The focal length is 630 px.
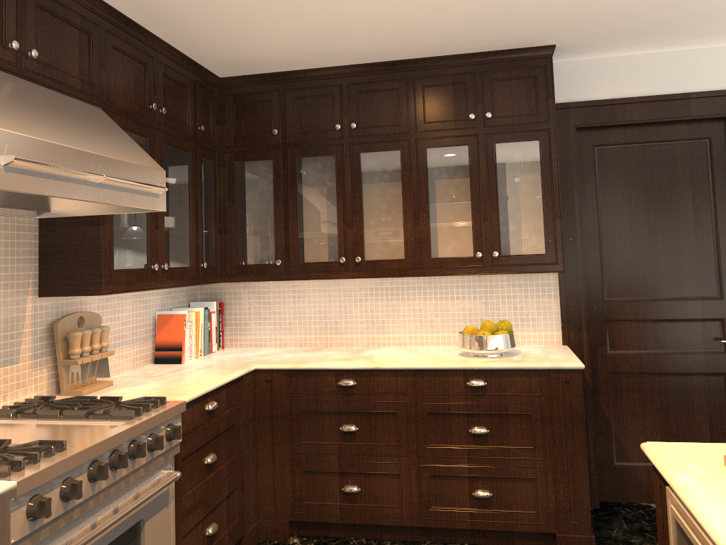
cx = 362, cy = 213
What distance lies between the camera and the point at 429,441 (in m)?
3.18

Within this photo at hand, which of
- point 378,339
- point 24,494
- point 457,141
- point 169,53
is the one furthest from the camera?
point 378,339

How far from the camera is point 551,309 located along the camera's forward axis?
367 cm

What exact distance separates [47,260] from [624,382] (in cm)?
313

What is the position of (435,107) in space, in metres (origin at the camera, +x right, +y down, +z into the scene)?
(0.42, -0.61, 3.59)

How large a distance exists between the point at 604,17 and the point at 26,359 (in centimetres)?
305

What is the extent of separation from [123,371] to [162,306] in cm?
49

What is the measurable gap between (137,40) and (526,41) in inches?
78.8

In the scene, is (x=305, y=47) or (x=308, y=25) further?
(x=305, y=47)

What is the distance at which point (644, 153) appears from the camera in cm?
372

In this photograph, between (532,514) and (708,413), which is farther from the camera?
(708,413)

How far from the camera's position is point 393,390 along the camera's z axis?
3.22 meters

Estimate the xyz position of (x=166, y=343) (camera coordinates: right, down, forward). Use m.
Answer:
(-1.10, 0.72, 3.49)

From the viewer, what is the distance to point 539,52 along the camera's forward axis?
3.49 m

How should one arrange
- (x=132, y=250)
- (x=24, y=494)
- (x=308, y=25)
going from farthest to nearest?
1. (x=308, y=25)
2. (x=132, y=250)
3. (x=24, y=494)

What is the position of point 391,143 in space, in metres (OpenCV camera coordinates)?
(0.17, -0.40, 3.62)

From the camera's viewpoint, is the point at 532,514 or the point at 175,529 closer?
the point at 175,529

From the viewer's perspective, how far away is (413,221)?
140 inches

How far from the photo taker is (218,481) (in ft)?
9.50

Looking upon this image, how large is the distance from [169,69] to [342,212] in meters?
1.22

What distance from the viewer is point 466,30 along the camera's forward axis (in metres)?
3.19

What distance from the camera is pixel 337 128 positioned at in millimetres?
3665

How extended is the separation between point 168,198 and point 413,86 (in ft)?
4.93
